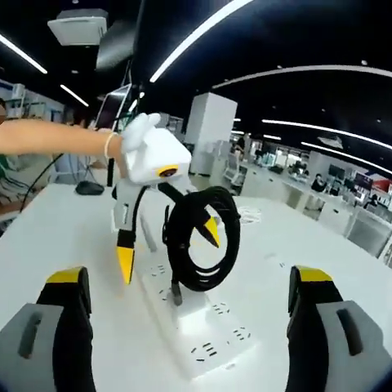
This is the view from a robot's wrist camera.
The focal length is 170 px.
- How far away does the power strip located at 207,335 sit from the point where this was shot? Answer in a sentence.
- The power strip located at 207,335 is at a depth of 16.2 centimeters.
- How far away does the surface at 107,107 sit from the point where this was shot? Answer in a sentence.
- The surface at 107,107 is at a depth of 75.0 centimeters.
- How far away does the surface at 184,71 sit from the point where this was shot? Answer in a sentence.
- The surface at 184,71 is at a depth of 346.7 centimeters.
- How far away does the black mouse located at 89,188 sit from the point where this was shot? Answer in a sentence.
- The black mouse located at 89,188 is at a depth of 47.3 centimeters.
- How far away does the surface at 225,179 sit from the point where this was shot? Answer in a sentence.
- The surface at 225,179 is at a depth of 360.1 centimeters.
